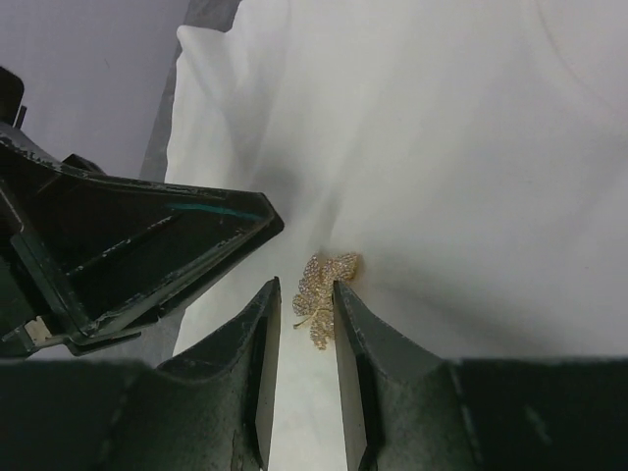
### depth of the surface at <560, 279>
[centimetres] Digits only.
10.1

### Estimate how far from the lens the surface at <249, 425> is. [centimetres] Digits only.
7.2

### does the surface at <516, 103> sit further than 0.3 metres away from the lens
No.

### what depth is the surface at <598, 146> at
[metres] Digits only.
0.099

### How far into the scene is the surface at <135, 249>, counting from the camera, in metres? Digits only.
0.153

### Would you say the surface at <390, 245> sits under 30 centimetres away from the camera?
Yes.

